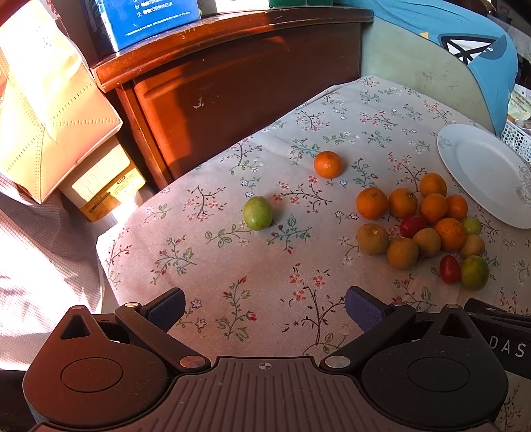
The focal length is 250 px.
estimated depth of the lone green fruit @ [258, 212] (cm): 22.1
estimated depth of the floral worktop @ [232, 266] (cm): 21.4
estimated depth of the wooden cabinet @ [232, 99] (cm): 28.8
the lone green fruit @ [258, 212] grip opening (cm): 2.8
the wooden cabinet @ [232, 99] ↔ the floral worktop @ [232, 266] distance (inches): 8.4
